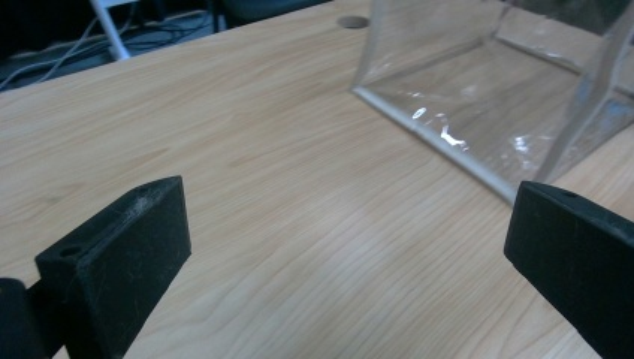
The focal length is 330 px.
* **which farther the spot at pixel x=350, y=244 vs the spot at pixel x=183, y=139:** the spot at pixel x=183, y=139
* **the spot at pixel x=540, y=271 depth:** 7.2 centimetres
* **direct distance the spot at pixel x=54, y=72–the spot at pixel x=251, y=44:** 175.0 centimetres
* **camera-nearest of the spot at pixel x=251, y=44 and the spot at pixel x=54, y=72:** the spot at pixel x=251, y=44
* **the spot at pixel x=527, y=136 → the spot at pixel x=540, y=271 length:** 27.9 centimetres
* **the spot at pixel x=527, y=136 distance from lens:** 30.2 centimetres
* **depth to the spot at pixel x=120, y=17:** 170.8 centimetres
